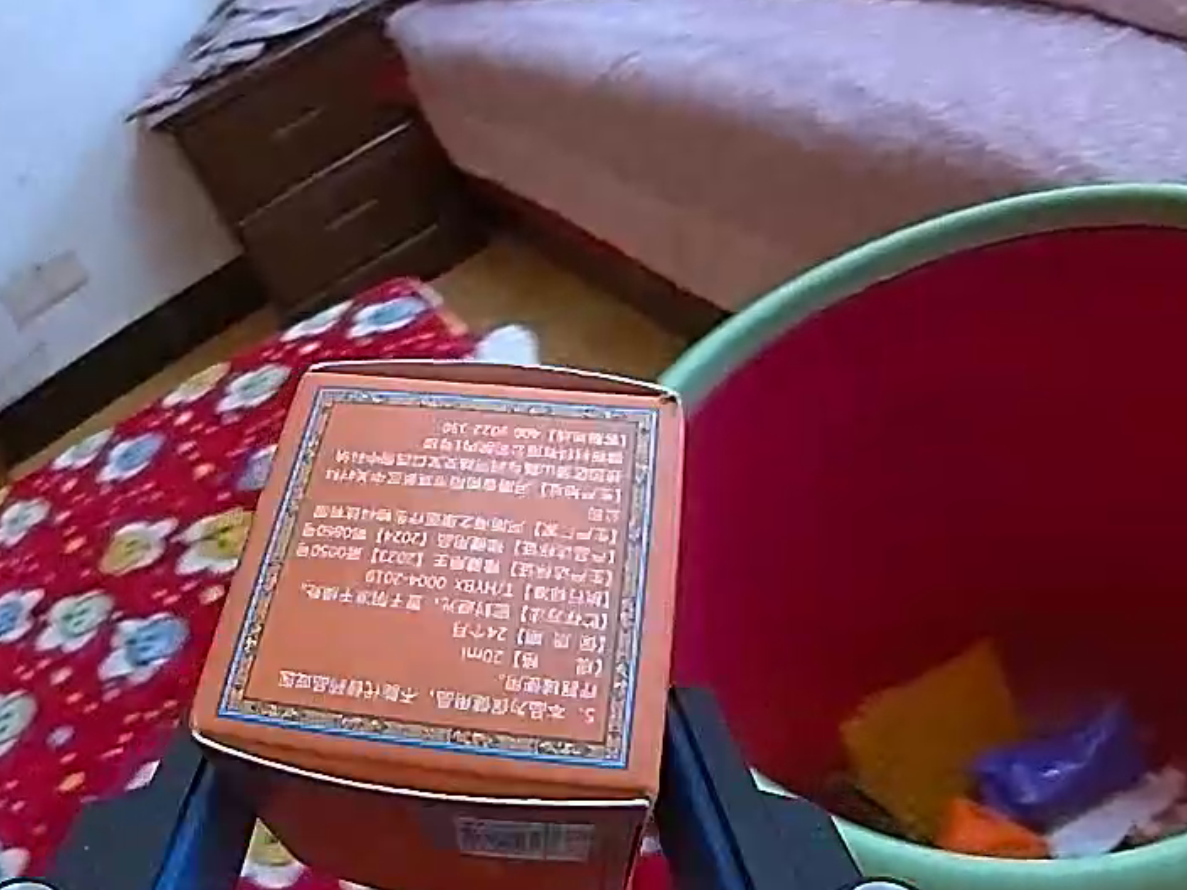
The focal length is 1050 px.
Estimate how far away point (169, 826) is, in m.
0.08
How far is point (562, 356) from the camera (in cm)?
150.0
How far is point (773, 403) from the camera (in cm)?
33.6
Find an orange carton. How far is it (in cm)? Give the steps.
Position in the image: (464, 616)
Edges: (225, 603), (670, 659)
Span in the image = sqrt((670 - 225)^2 + (659 - 603)^2) = 449 px
Physical span ≈ 4.3 cm
Distance = focal length * physical span / span in the image = 1050 * 4.3 / 449 = 10.1 cm
